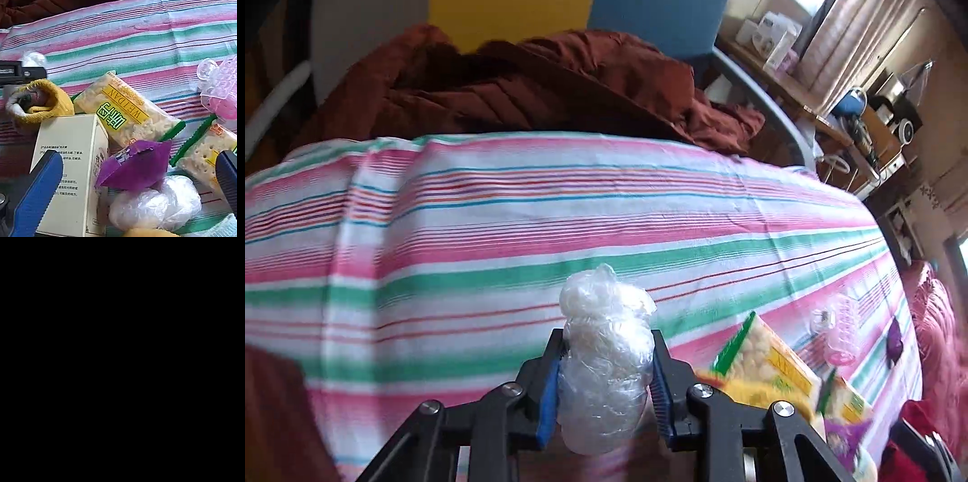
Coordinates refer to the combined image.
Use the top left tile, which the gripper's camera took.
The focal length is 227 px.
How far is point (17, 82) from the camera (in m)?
0.20
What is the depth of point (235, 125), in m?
0.21
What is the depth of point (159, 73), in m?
0.26
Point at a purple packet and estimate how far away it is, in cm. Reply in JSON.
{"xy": [136, 163], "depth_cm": 14.4}
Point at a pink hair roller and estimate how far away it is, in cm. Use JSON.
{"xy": [228, 85], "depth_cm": 19.8}
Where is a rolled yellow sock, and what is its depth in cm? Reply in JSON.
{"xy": [40, 101], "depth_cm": 19.0}
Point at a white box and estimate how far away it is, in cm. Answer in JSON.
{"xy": [70, 171], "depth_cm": 15.2}
